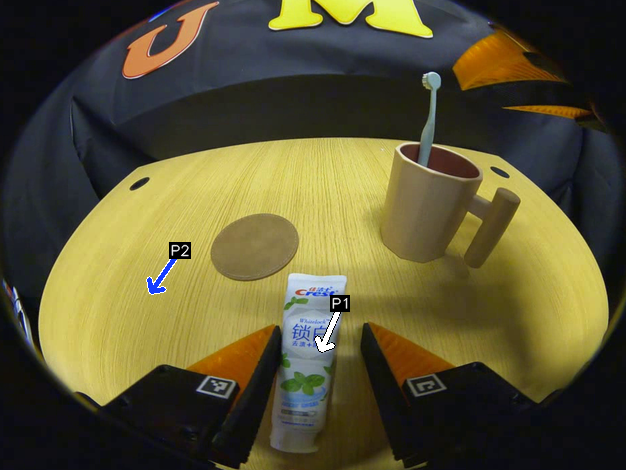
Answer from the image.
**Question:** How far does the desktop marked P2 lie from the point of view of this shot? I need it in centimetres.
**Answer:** 16.1 cm

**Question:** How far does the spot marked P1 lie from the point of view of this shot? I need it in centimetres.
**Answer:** 11.3 cm

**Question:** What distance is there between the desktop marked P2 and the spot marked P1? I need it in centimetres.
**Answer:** 17.3 cm

